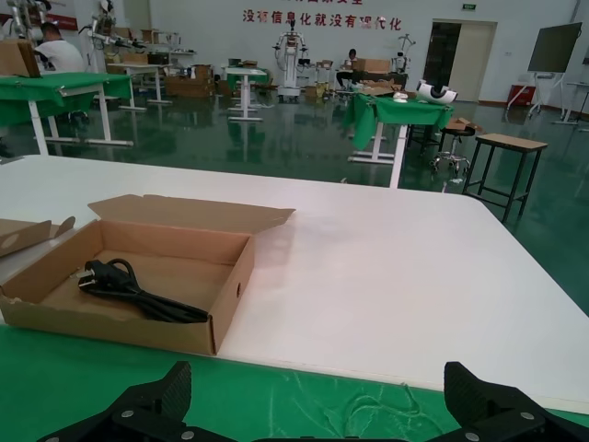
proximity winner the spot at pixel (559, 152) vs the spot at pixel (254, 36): the spot at pixel (559, 152)
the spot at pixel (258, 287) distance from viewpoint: 0.52 metres
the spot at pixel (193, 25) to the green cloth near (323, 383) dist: 7.68 metres
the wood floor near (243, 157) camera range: no wood floor visible
